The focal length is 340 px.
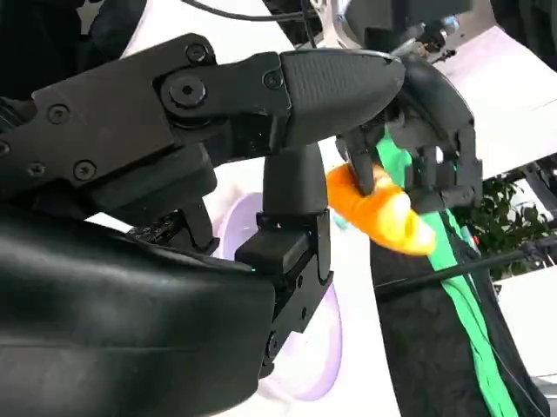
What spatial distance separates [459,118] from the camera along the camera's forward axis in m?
0.185

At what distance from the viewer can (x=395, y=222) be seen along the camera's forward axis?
199 millimetres

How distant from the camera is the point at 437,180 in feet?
0.666
